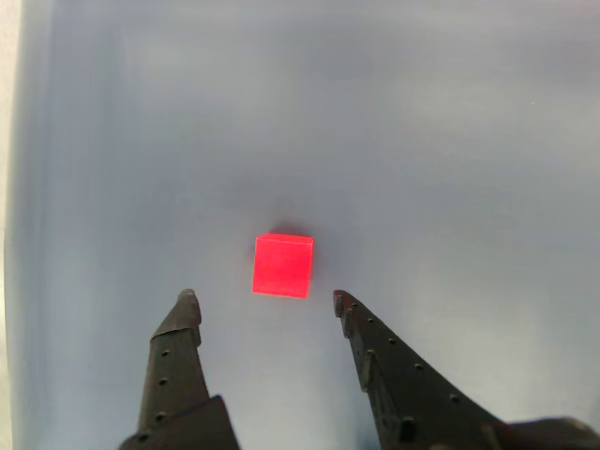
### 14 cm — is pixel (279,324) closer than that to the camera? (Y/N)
N.

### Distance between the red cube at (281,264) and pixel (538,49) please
In the real scene, the red cube at (281,264) and pixel (538,49) are separated by 24.1 cm, point to point.

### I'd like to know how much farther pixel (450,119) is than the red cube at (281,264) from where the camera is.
The depth offset of pixel (450,119) relative to the red cube at (281,264) is 3.1 cm.

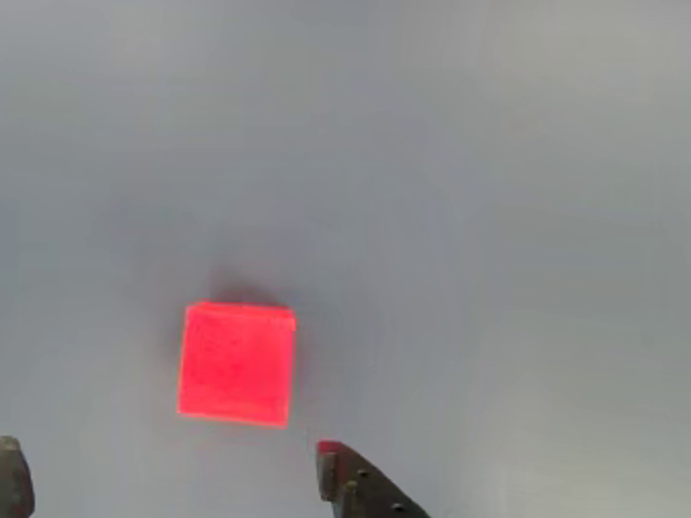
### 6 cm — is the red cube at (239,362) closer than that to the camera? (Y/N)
N.

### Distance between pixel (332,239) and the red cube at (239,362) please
In the real scene, pixel (332,239) and the red cube at (239,362) are separated by 5.7 cm, point to point.

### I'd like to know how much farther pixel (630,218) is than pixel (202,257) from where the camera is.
The depth offset of pixel (630,218) relative to pixel (202,257) is 3.7 cm.

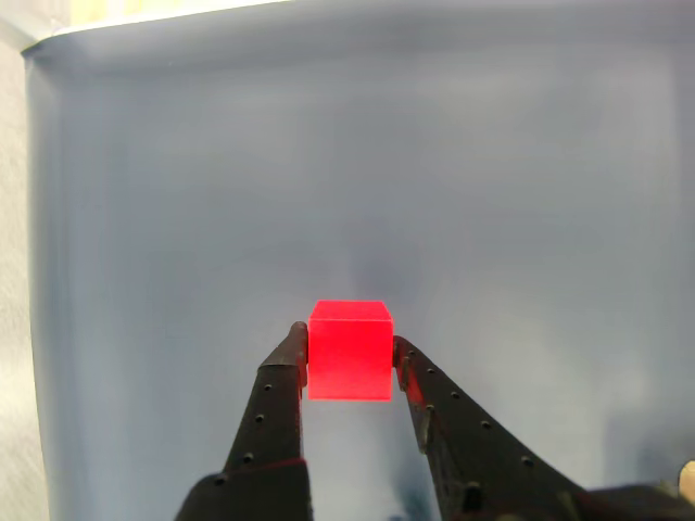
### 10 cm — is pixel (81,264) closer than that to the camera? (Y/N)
N.

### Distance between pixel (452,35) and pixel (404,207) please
In the real scene, pixel (452,35) and pixel (404,207) are separated by 11.7 cm, point to point.

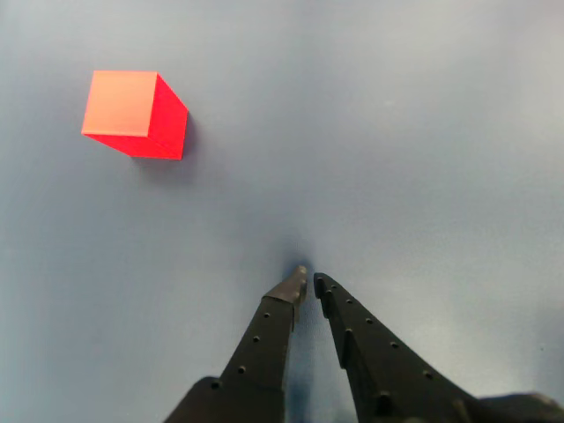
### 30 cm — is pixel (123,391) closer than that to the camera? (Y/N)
Y.

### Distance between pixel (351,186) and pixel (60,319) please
In the real scene, pixel (351,186) and pixel (60,319) are separated by 20.8 cm, point to point.

